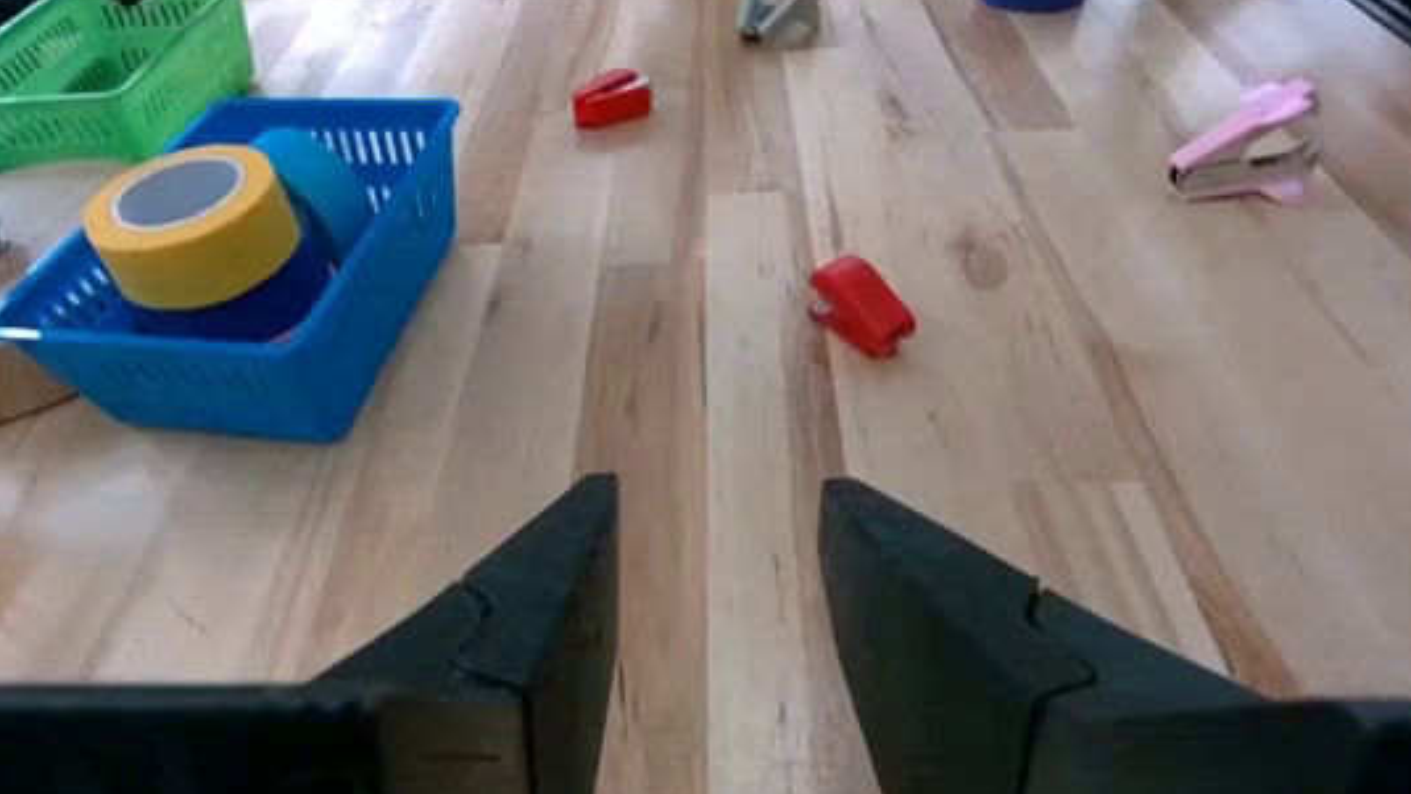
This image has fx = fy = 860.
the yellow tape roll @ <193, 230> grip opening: 5.9 cm.
